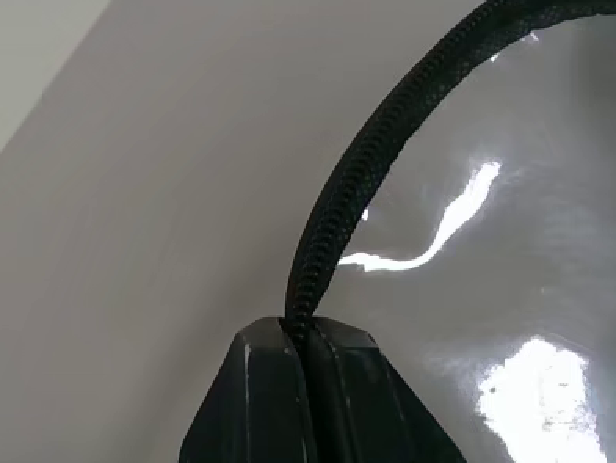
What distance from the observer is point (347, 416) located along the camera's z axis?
68mm

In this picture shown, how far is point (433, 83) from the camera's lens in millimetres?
93

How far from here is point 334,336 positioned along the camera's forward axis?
3.28 inches

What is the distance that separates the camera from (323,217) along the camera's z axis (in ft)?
0.296

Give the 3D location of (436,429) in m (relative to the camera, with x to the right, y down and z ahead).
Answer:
(0.014, 0.022, 0.069)

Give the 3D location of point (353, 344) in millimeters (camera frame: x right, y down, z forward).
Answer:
(6, 15, 81)

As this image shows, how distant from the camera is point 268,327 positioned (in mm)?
87

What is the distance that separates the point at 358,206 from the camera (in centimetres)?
9.2

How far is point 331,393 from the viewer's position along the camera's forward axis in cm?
7.2

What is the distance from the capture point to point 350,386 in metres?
0.072

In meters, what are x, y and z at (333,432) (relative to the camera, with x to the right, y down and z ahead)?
(0.003, 0.022, 0.067)

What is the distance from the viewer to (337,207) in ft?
0.296
